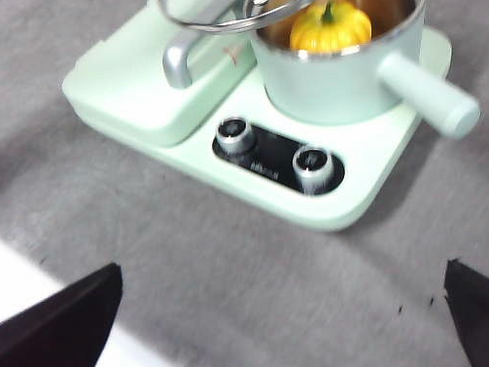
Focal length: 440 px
You point straight at the yellow pumpkin seen at [330, 26] after moving 44 millimetres right and 49 millimetres up.
The yellow pumpkin seen at [330, 26] sits 408 millimetres from the camera.
